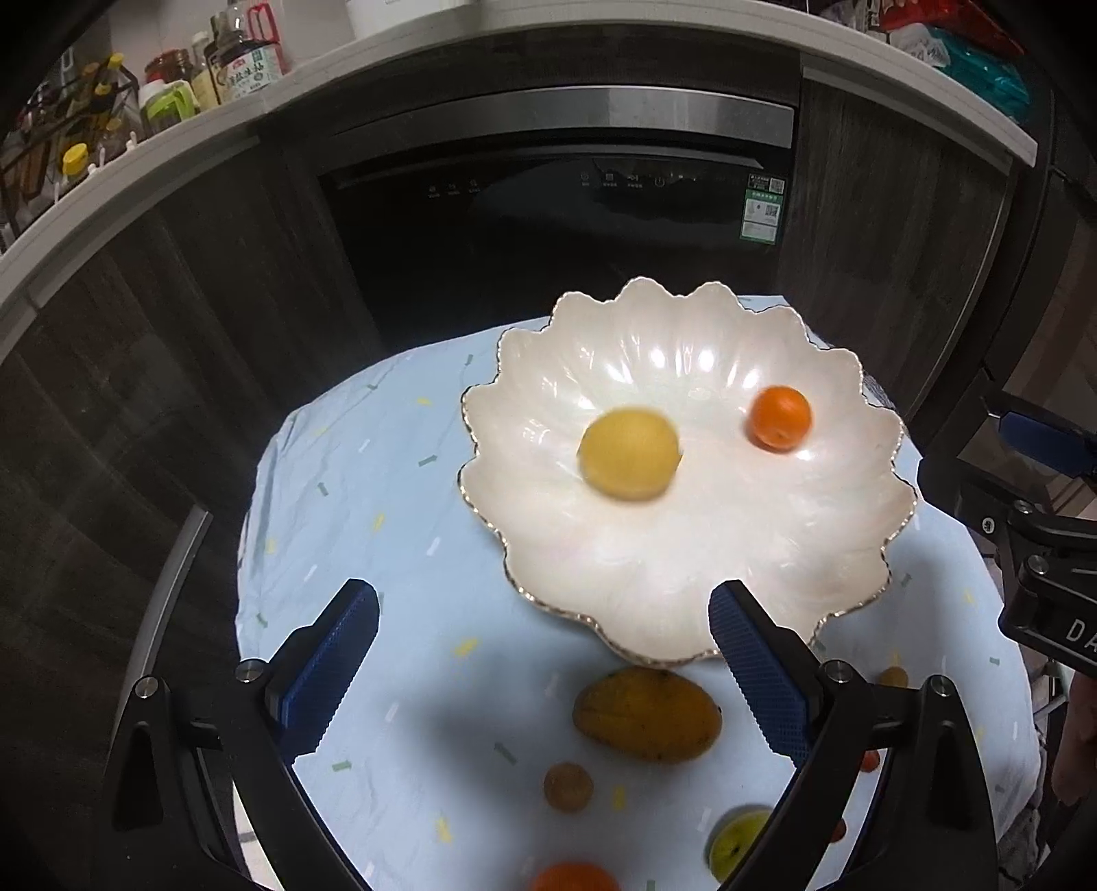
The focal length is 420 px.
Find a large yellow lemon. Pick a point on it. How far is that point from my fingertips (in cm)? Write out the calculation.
Where the fingertips would meet: pixel (542, 577), depth ≈ 13.1 cm
Large yellow lemon: pixel (630, 456), depth ≈ 23.7 cm
Ahead = object depth − fingertip depth = 23.7 − 13.1 = 10.6 cm
Right of the fingertips ≈ 5.0 cm
Down from the fingertips ≈ -4.1 cm
Straight-line distance = √(ahead² + right² + down²) = √(10.6² + 5.0² + (-4.1)²) = 12.4 cm
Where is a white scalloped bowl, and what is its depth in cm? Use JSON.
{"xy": [801, 524], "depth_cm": 23.9}
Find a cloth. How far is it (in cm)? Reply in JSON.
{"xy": [447, 731], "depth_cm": 20.0}
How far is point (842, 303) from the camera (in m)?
0.415
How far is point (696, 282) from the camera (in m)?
0.466
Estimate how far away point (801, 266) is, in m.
0.399
